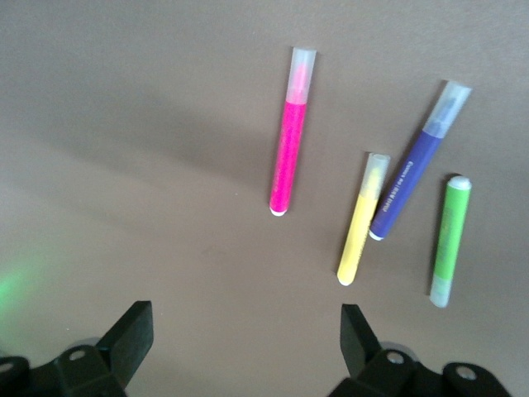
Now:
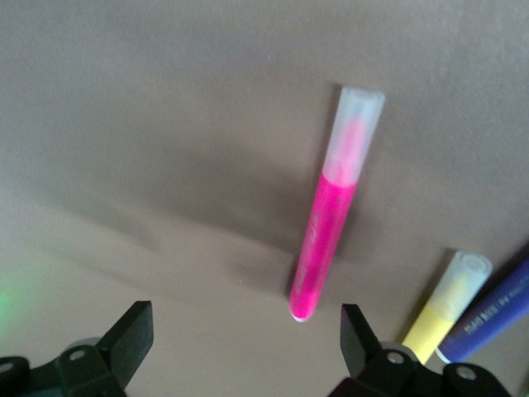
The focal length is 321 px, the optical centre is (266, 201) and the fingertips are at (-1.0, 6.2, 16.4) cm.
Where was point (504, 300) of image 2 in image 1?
[400, 181]
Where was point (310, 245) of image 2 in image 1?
[281, 150]
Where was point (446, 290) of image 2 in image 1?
[369, 181]
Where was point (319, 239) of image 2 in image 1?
[287, 144]
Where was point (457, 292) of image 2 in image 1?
[375, 180]
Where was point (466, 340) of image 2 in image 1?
[385, 216]
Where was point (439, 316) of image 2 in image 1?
[366, 200]
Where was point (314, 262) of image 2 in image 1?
[285, 163]
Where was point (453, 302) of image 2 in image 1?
[374, 188]
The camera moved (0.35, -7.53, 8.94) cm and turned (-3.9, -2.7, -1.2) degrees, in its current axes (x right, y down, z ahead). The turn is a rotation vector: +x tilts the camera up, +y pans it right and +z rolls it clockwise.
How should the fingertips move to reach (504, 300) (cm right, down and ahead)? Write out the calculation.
Match in image 1: (400, 181)
Lens distortion: small
Corrected for the turn = (400, 181) rotated by (3.9, 2.7, 1.2) degrees = (420, 161)
Disparity in y = 161 - 300 = -139 px
Pixels from centre = 161 - 201 = -40 px
Depth = (focal length · move down - pixels from centre · move ahead) / disparity = (321 · (-7.53) - (-40) · 8.94) / (-139) = (-2417.13 - (-357.6)) / (-139) = -2059.53 / (-139) = 14.8 cm
Right of the camera = (x - centre x) · depth / focal length = (504 - 266) · 14.8 / 321 = 11.0 cm
Down from the camera = (y - centre y) · depth / focal length = (300 - 201) · 14.8 / 321 = 4.6 cm
From the fingertips = (right, down, depth) - fingertips = (11.0, 4.6, 14.8) - (-1.0, 6.2, 16.4) = (12.0, -1.6, -1.6) cm
Between the fingers? no
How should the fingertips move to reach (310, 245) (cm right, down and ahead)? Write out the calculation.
Match in image 1: (281, 150)
Lens distortion: small
Corrected for the turn = (281, 150) rotated by (3.9, 2.7, 1.2) degrees = (298, 128)
Disparity in y = 128 - 245 = -117 px
Pixels from centre = 128 - 201 = -73 px
Depth = (focal length · move down - pixels from centre · move ahead) / disparity = (321 · (-7.53) - (-73) · 8.94) / (-117) = (-2417.13 - (-652.62)) / (-117) = -1764.51 / (-117) = 15.1 cm
Right of the camera = (x - centre x) · depth / focal length = (310 - 266) · 15.1 / 321 = 2.1 cm
Down from the camera = (y - centre y) · depth / focal length = (245 - 201) · 15.1 / 321 = 2.1 cm
From the fingertips = (right, down, depth) - fingertips = (2.1, 2.1, 15.1) - (-1.0, 6.2, 16.4) = (3.1, -4.1, -1.3) cm
Between the fingers? no
